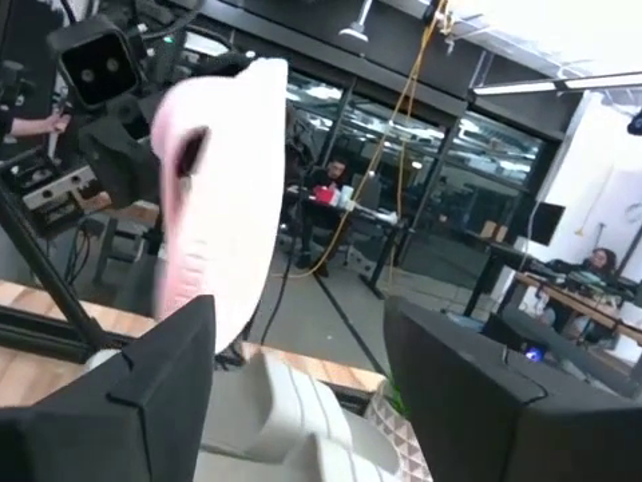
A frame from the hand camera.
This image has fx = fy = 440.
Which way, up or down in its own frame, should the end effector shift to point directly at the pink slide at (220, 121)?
Move up.
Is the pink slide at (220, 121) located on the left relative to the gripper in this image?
yes
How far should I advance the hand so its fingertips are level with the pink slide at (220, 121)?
Around 3.7 inches forward.
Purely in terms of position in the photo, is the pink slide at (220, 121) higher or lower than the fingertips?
In the photo, the pink slide at (220, 121) appears higher than the fingertips.
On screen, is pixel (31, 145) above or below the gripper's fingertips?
In the picture, pixel (31, 145) is above the gripper's fingertips.
